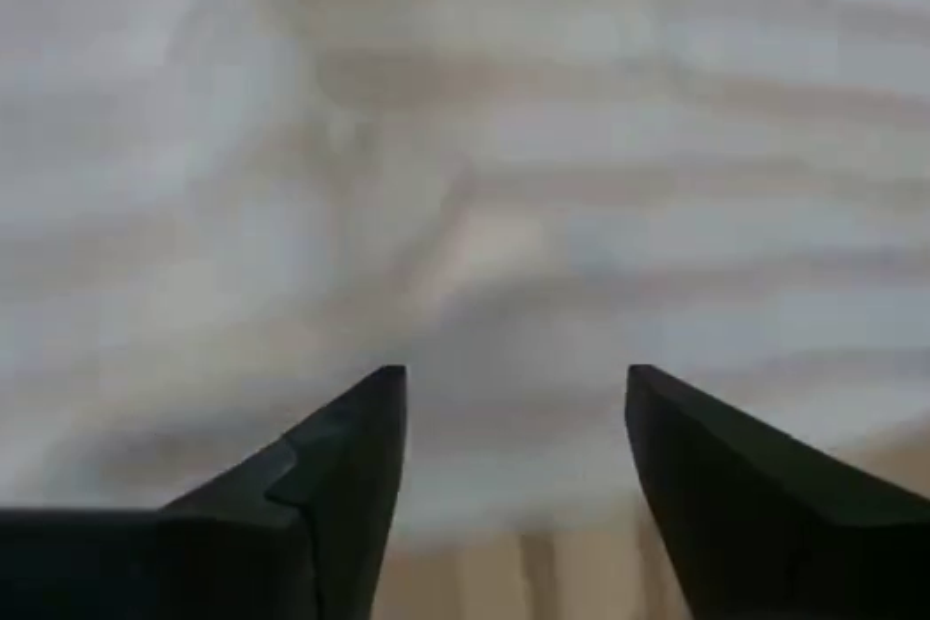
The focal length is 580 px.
Seen from the hand camera, aiming at the striped cloth seen at column 268, row 185 calls for a shift up.
In this image, the depth of the striped cloth seen at column 268, row 185 is roughly fifteen centimetres.
Relative to the jaws, the side-to-side position of the striped cloth seen at column 268, row 185 is six centimetres left.
